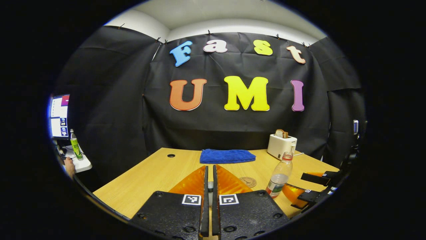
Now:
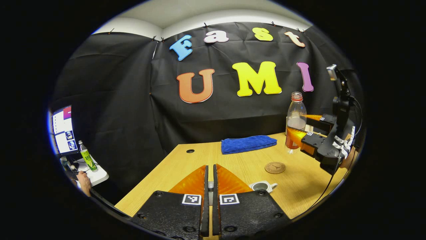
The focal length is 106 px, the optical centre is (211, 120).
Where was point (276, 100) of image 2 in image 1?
[262, 117]
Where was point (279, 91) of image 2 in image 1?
[267, 108]
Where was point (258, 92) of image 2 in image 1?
[245, 107]
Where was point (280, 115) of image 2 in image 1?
[264, 132]
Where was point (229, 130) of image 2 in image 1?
[210, 141]
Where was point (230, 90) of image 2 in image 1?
[218, 103]
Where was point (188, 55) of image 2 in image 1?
[185, 62]
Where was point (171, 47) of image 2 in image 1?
[172, 51]
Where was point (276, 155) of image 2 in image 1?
[251, 171]
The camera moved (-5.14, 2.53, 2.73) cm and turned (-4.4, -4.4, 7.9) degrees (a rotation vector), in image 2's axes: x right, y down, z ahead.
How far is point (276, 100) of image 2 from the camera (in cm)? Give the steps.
In image 1: (262, 117)
Lens distortion: too large to triangulate
Depth by eye ≈ 63.1 cm
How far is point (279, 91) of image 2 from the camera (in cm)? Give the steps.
In image 1: (267, 108)
Lens distortion: too large to triangulate
Depth by eye ≈ 61.8 cm
